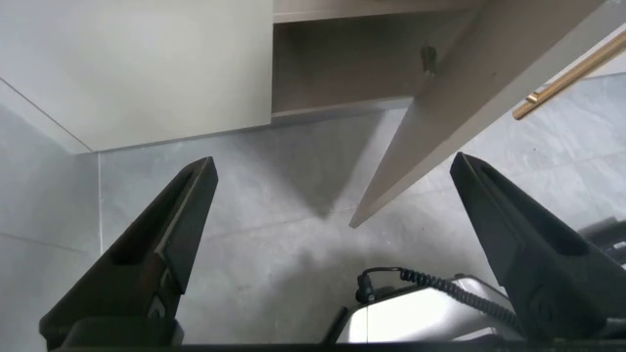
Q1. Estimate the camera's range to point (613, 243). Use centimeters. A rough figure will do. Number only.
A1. 79

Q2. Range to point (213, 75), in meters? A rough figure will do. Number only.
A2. 0.52

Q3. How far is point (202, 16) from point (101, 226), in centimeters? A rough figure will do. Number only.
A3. 54

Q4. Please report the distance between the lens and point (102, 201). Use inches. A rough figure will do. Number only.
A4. 28

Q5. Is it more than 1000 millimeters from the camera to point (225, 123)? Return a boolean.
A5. False

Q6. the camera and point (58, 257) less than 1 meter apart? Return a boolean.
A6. True

